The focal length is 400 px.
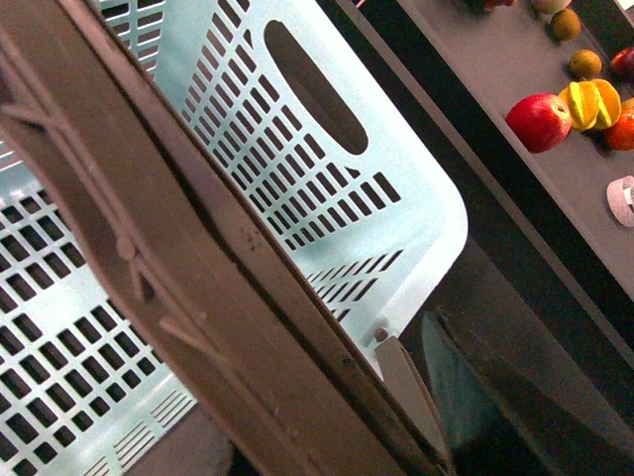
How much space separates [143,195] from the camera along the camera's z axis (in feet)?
0.216

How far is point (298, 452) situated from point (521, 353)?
57.3 cm

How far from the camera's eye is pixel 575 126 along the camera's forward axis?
778 millimetres

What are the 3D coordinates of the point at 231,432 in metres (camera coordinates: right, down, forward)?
(-0.013, 0.029, 0.061)

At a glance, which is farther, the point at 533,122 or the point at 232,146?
the point at 533,122

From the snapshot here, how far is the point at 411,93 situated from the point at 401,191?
256 mm

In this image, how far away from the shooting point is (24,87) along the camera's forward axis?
6.4cm

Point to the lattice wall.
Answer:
[327, 169]

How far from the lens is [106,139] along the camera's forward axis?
6.6 cm

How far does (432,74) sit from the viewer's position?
22.16 inches

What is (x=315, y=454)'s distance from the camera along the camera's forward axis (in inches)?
2.57

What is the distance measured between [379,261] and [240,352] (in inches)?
8.76

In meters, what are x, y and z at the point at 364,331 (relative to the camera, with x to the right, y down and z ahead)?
(0.025, 0.046, 0.206)

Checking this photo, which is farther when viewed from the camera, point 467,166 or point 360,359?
point 467,166

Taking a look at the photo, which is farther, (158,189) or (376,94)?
(376,94)

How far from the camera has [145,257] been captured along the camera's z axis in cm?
6.4

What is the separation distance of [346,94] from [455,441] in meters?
0.222

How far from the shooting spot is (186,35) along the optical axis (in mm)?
299

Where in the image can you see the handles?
(315, 89)
